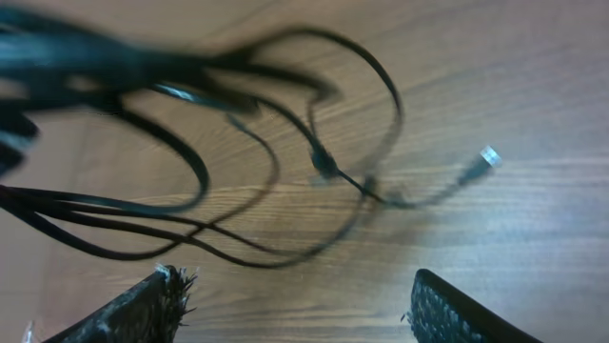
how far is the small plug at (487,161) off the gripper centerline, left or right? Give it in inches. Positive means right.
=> 7.7
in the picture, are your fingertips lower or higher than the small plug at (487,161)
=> lower
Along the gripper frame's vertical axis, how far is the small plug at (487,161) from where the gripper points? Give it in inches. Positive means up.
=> -2.2
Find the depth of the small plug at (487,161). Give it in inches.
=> 12.8
